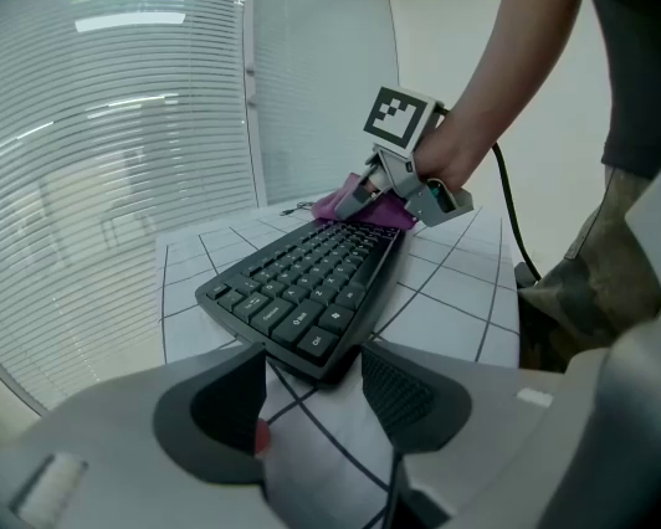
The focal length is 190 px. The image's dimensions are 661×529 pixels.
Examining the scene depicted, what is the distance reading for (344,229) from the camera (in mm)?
265

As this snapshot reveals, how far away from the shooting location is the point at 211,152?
417mm

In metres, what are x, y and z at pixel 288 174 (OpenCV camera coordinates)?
(-0.153, -0.337, 0.641)

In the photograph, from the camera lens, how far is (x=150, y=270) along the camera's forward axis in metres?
0.412

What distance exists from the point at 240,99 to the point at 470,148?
612mm

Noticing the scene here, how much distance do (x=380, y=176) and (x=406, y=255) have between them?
4.26 inches

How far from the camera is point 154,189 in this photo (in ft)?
1.130

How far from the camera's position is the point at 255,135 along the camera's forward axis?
47.2cm

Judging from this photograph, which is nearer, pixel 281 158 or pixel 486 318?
pixel 486 318

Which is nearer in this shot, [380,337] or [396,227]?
[380,337]

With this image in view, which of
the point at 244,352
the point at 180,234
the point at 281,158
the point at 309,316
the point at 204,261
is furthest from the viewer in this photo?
the point at 281,158

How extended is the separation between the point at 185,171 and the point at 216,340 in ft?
1.652

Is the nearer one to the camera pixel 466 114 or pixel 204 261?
pixel 466 114

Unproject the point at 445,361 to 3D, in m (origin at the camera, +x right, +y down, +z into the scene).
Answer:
(0.046, 0.039, 0.065)

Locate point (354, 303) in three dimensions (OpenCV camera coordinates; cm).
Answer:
(1.8, 2.8, 13.5)

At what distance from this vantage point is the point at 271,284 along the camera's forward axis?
0.153 meters

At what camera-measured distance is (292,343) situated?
106 mm

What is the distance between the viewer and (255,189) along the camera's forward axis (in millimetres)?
552

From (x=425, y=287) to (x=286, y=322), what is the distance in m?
0.144

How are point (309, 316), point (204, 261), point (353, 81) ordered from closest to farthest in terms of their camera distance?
point (309, 316), point (204, 261), point (353, 81)

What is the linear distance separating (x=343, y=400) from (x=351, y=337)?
0.043 meters

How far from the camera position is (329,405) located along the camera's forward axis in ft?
0.300

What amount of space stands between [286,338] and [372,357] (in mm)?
51
